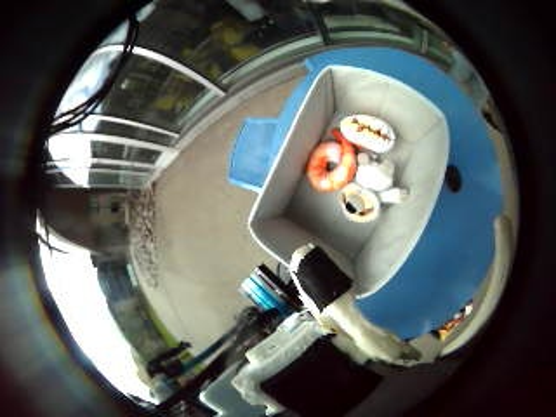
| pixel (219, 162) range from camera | 1.57m |
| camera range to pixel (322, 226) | 0.31m |
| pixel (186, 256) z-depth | 2.08m |
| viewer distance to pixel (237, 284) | 1.51m |
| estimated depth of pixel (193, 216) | 1.87m |
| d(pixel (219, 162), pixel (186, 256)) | 1.86m |
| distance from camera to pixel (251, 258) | 1.39m |
